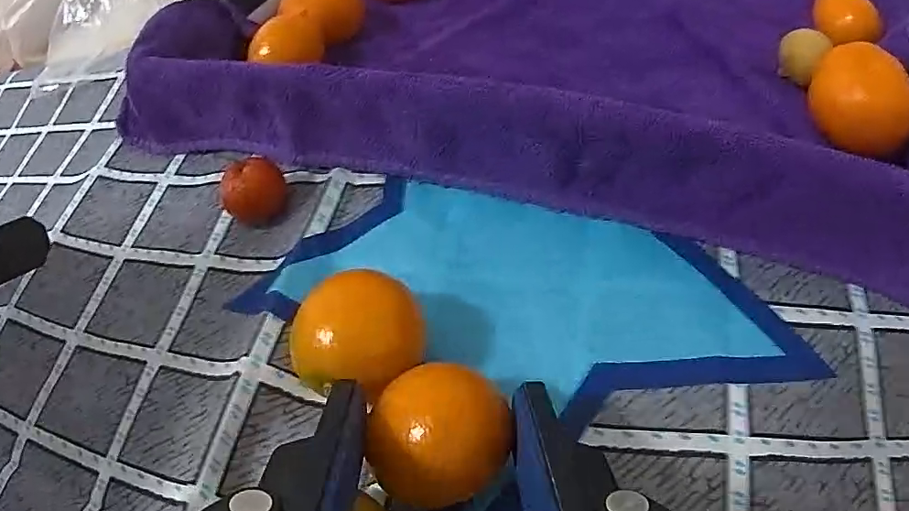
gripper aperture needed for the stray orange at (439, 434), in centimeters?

3.0

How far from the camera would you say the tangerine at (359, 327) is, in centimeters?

12.6

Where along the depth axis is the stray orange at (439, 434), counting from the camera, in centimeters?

10.2

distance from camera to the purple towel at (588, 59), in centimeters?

21.3

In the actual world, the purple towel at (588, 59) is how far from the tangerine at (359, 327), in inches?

5.9

